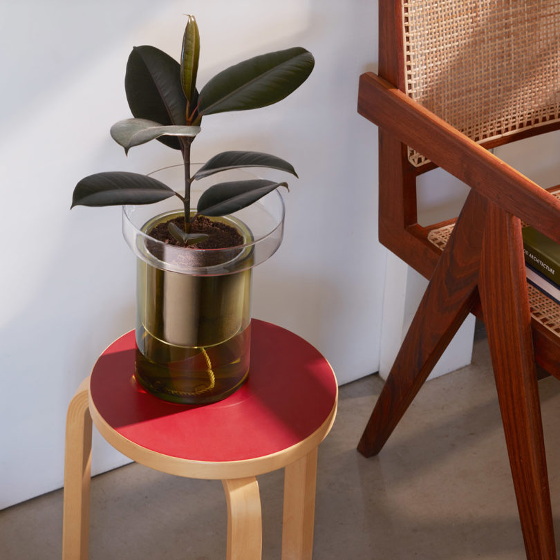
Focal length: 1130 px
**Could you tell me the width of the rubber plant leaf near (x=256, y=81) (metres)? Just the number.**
0.06

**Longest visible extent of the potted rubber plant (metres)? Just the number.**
0.50

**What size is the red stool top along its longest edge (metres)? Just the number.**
0.33

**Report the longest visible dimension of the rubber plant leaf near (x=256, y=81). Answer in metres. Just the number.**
0.16

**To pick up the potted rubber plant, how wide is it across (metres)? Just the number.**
0.27

